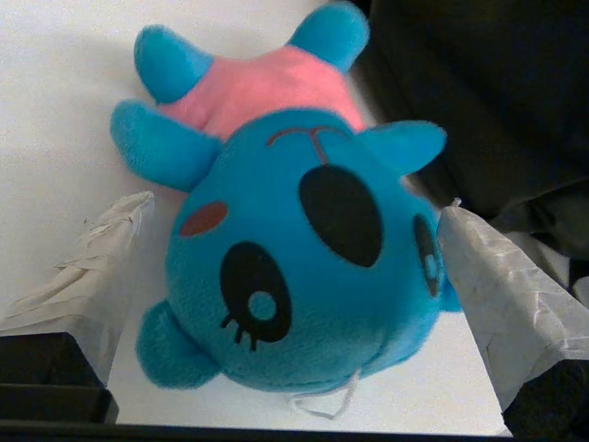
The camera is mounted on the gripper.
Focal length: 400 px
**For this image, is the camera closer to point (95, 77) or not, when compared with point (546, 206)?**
yes

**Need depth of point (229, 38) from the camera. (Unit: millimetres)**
approx. 293 mm

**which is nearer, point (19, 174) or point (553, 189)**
point (19, 174)

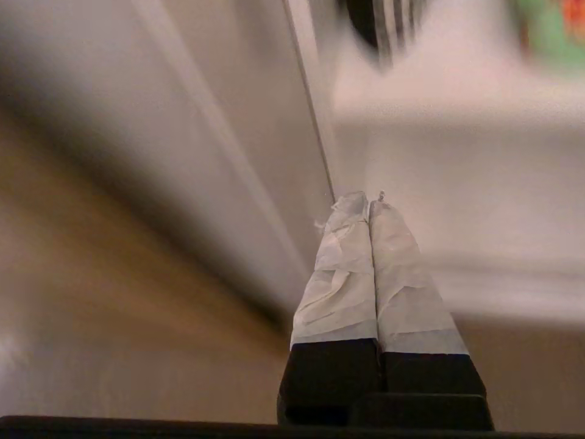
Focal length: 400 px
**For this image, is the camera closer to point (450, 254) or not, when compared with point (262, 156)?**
no

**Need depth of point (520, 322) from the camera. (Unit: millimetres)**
approx. 760 mm

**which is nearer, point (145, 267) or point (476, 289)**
point (145, 267)

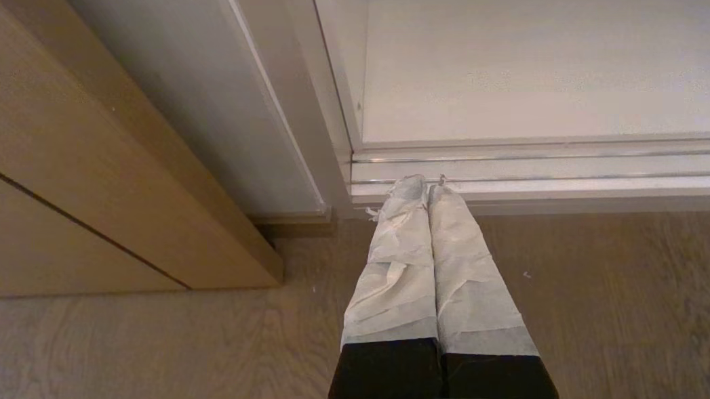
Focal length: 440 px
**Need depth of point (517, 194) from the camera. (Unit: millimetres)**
approx. 692 mm

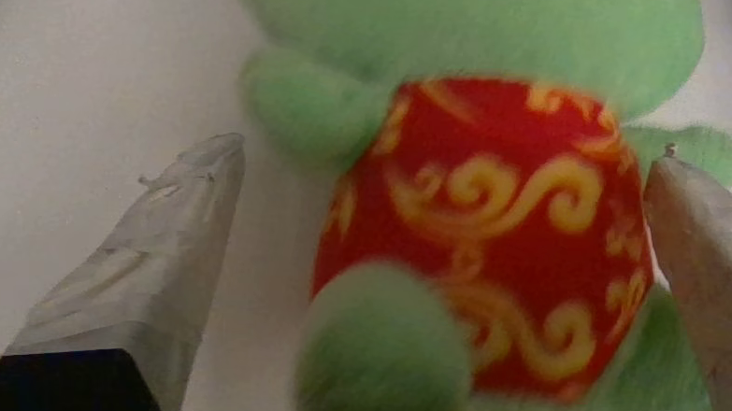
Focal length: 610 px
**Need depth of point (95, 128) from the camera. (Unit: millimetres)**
approx. 179 mm

